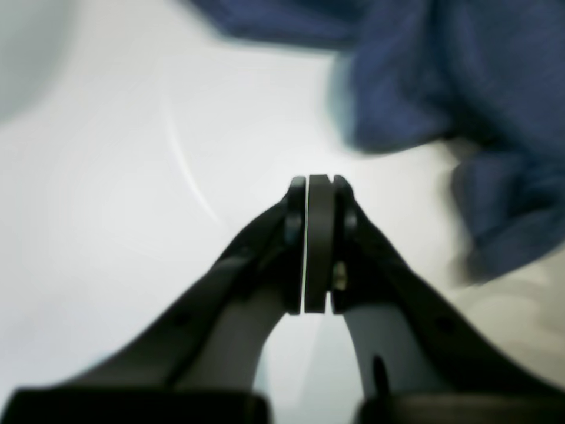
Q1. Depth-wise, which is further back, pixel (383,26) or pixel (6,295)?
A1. pixel (383,26)

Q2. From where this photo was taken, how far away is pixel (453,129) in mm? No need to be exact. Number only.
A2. 216

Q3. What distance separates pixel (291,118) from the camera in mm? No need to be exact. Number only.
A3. 206

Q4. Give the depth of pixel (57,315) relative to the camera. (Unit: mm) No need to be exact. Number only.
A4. 170

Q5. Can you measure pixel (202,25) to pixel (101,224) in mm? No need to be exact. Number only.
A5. 142

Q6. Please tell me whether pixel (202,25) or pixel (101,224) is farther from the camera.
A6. pixel (202,25)

